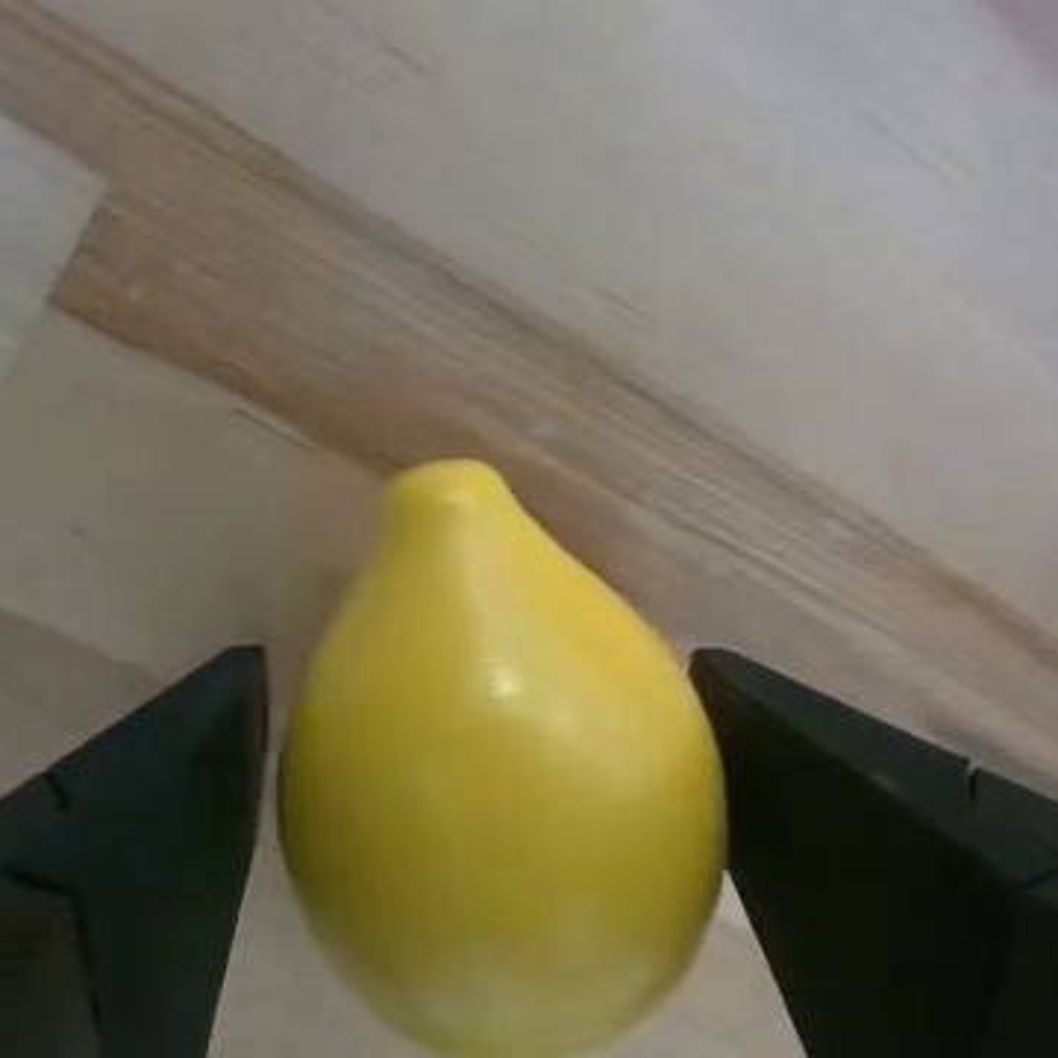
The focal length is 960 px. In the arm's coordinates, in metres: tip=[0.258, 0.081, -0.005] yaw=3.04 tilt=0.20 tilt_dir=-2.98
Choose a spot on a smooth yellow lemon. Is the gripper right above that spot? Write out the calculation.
Smooth yellow lemon: pixel (504, 771)
Spot straight below the gripper: (503, 689)
Error right in the image ≈ -0.009 m
Error up in the image ≈ 0.008 m (measured parallel to the ground, though from here the point appears below the landing spot)
Image right, in the arm's axes = (cos(yaw), sin(yaw)) = (cos(3.04), sin(3.04)) = (-0.995, 0.101)
Image up, in the arm's axes = (-sin(yaw), cos(yaw)) = (-0.101, -0.995)
Move = error right * image right + error up * image up = -0.009 * (-0.995, 0.101) + 0.008 * (-0.101, -0.995) = (0.008, -0.009) m
New position = tip + move = (0.258, 0.081) + (0.008, -0.009) = (0.266, 0.072) m
Distance to move = sqrt(0.008^2 + (-0.009)^2) = 0.012 m
Lined up (within 0.02 m)? 0.012 < 0.02, so yes
